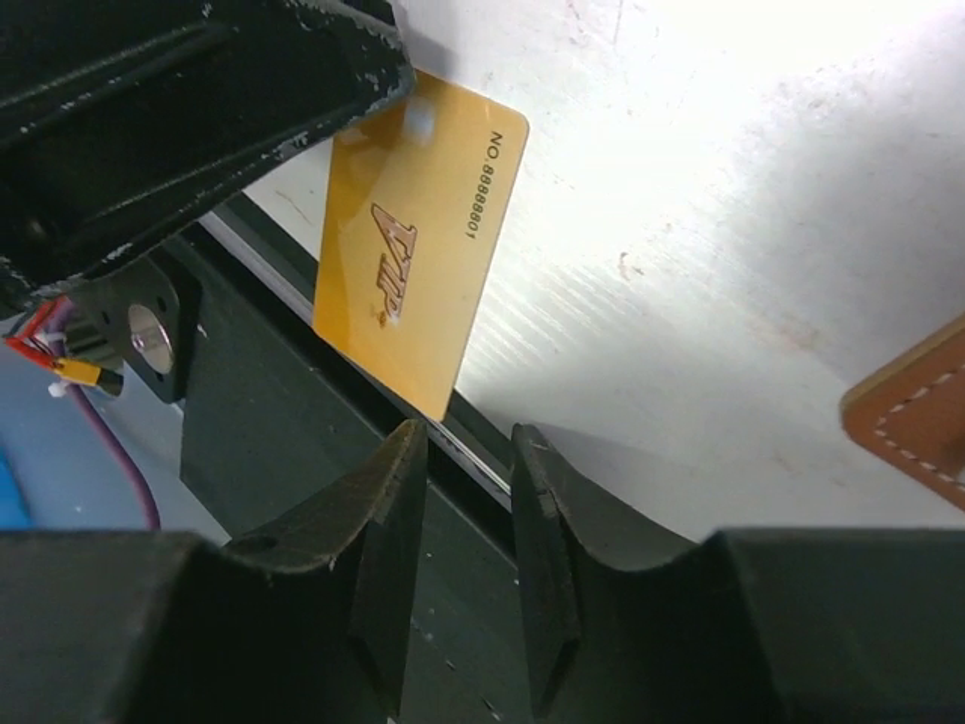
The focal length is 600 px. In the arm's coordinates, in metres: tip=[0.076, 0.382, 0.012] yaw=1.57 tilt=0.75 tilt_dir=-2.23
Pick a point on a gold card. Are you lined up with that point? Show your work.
Gold card: at (424, 172)
Where the gripper would land if lowered straight down: (491, 417)
Error right in the image ≈ -0.020 m
Error up in the image ≈ 0.060 m
Image right, in the arm's axes = (cos(yaw), sin(yaw)) = (cos(1.57), sin(1.57)) = (0.001, 1.000)
Image up, in the arm's axes = (-sin(yaw), cos(yaw)) = (-1.000, 0.001)
Move = error right × image right + error up × image up = -0.020 × (0.001, 1.000) + 0.060 × (-1.000, 0.001) = (-0.060, -0.020) m
New position = tip + move = (0.076, 0.382) + (-0.060, -0.020) = (0.016, 0.362) m
Distance to move = √((-0.060)² + (-0.020)²) = 0.063 m
Lined up (within 0.02 m)? 0.063 ≥ 0.02, so no
